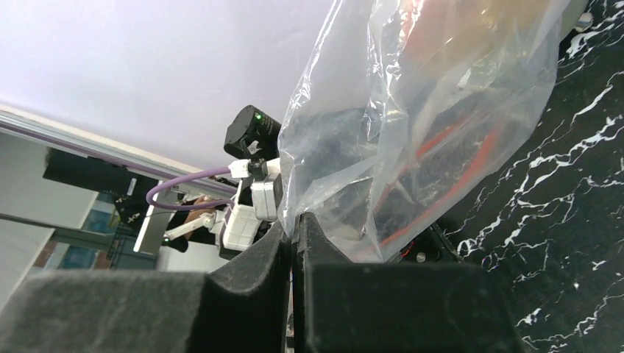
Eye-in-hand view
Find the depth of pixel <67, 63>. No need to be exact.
roughly 64cm
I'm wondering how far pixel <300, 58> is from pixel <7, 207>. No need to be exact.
roughly 272cm
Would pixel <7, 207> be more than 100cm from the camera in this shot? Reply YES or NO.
YES
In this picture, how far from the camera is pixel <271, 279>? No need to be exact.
roughly 8cm
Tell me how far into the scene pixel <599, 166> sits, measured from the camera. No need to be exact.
roughly 41cm
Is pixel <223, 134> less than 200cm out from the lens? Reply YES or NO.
YES
